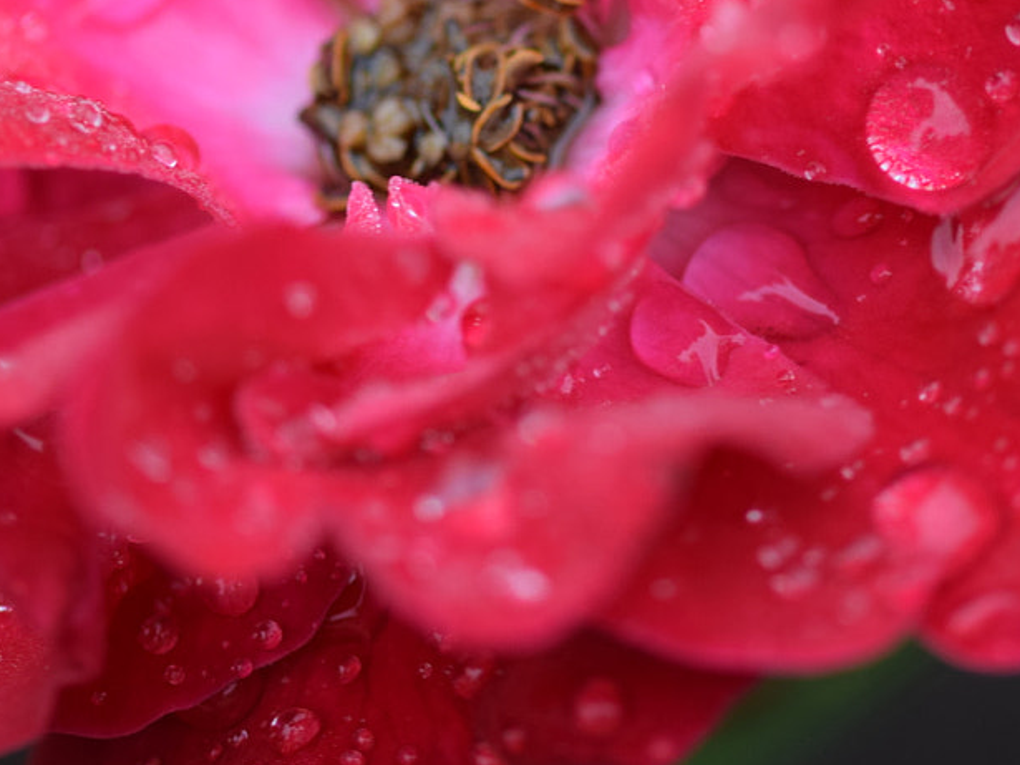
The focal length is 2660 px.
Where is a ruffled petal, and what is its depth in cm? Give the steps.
Pixel: (418, 430)
Edges: (68, 407), (840, 455)
Size in pixels = sqrt((840 - 68)**2 + (455 - 407)**2) = 773 px
Real size ~ 2.8 cm
Distance from the camera = focal length * real size / size in pixels = 2660 * 2.8 / 773 = 9.6 cm
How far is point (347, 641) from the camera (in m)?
0.113
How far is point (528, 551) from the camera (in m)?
0.091
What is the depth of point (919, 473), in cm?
10.2
